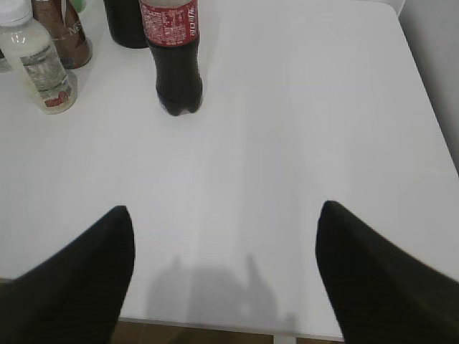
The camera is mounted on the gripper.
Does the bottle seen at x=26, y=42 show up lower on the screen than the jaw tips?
No.
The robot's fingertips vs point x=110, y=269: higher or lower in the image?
In the image, the robot's fingertips appear higher than point x=110, y=269.
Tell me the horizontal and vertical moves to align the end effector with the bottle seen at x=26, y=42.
Slide 0.204 m to the left and 0.031 m up.
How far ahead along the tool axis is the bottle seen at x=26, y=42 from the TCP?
0.293 m in the pointing direction.
